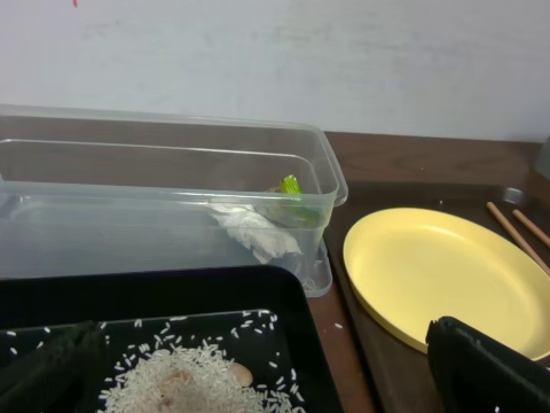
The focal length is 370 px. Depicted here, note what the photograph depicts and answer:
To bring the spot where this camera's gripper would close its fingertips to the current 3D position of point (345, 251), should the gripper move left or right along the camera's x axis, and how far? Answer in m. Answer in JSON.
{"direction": "right", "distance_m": 0.066}

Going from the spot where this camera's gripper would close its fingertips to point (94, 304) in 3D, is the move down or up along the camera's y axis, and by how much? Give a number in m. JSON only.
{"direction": "down", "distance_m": 0.036}

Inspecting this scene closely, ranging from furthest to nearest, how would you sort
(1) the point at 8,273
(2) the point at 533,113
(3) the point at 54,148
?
(2) the point at 533,113 > (3) the point at 54,148 > (1) the point at 8,273

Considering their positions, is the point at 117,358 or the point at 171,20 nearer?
the point at 117,358

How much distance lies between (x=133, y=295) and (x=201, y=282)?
0.159 ft

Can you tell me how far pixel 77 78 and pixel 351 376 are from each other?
1.711ft

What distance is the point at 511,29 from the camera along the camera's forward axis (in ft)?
1.80

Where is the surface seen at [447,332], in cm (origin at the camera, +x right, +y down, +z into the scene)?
(4.1, 3.0, 8.9)

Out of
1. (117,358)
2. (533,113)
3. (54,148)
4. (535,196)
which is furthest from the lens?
(533,113)

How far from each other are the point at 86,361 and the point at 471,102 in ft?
2.19

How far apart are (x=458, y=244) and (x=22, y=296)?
0.39 metres

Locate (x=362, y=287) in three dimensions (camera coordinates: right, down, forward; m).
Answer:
(0.075, 0.069, 0.322)

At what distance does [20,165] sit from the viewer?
0.35 m

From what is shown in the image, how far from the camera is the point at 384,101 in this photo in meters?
0.59

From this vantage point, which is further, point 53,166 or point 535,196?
point 535,196

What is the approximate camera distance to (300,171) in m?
0.37

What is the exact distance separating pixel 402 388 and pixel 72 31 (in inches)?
21.96

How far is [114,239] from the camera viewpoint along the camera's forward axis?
268mm

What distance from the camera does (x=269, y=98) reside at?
56.8 cm

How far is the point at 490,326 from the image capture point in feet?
1.00

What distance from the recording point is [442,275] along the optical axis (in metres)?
0.35

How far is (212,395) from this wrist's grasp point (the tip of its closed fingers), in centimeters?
16.1

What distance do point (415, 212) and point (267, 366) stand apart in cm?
23.6

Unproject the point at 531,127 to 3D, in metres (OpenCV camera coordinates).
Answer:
(0.439, -0.135, 0.644)

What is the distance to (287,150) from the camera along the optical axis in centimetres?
36.6

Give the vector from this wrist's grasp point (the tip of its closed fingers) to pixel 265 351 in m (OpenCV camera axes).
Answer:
(-0.004, 0.069, 0.168)
